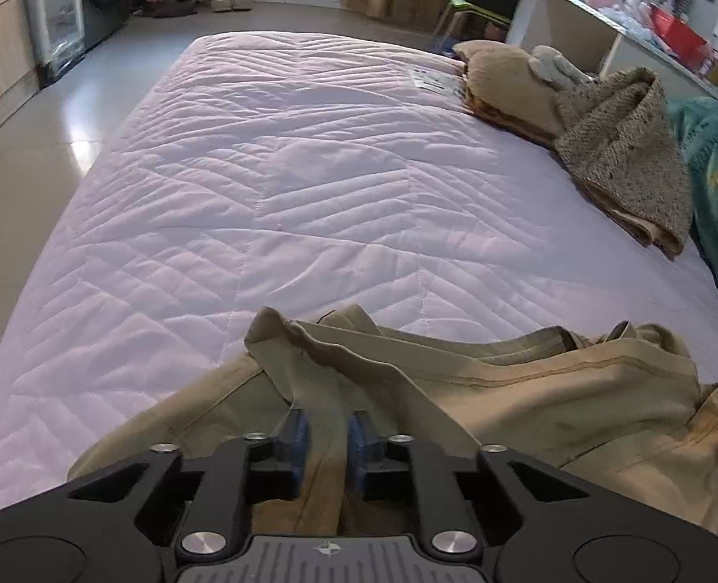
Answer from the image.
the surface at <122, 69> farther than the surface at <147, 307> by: 125.4 centimeters
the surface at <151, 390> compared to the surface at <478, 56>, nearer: the surface at <151, 390>
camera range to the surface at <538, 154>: 47.6 centimeters
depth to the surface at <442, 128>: 45.6 centimeters
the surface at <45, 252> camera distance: 27.7 centimeters
